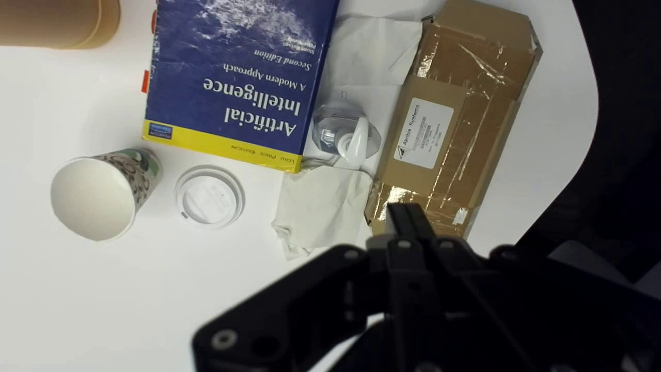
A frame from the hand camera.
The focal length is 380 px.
**An instruction says 'move ___ from the paper cup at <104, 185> to reach the white lid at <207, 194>' in the camera's view. Which word would make it wrong, left or right?**
Left

**After a pan to centre the white lid that stops halfway, on which side of centre does the white lid remain, right or left?**
Left

**Is the bottle at <345, 136>'s pixel column index in the image lower than the paper cup's?**
No

**If the camera rolled a half turn around its lens axis, which side of the image would the brown cardboard box at <481, 49> be on, right or left?**
Left

